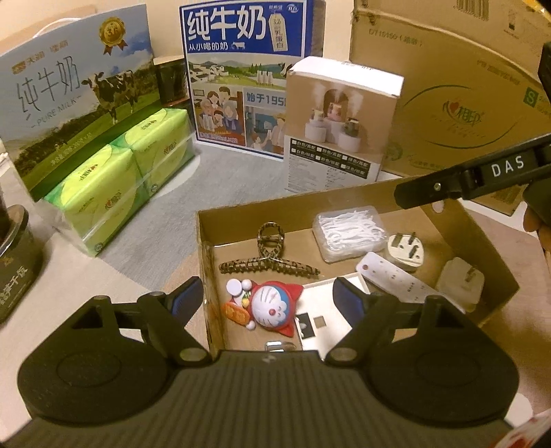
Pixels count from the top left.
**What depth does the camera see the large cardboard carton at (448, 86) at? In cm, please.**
27.6

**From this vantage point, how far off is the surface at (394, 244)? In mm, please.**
289

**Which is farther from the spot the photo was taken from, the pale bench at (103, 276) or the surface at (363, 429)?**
pale bench at (103, 276)

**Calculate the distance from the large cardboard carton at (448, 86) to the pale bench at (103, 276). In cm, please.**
55.3

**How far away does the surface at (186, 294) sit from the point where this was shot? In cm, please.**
11.3

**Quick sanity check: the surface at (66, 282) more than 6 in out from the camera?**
Yep

